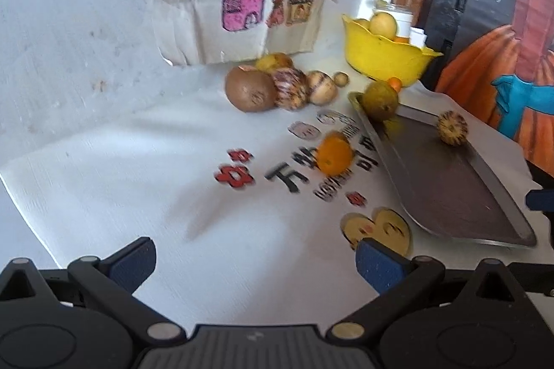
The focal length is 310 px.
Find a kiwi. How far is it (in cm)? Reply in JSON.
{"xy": [250, 91], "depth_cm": 32.4}
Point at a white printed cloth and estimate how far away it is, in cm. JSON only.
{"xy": [168, 175], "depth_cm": 23.7}
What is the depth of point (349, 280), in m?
0.188
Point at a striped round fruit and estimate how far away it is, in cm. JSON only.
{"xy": [451, 128], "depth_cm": 39.0}
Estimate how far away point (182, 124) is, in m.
0.301
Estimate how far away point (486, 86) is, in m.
0.723
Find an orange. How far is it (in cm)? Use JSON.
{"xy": [333, 155], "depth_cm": 26.9}
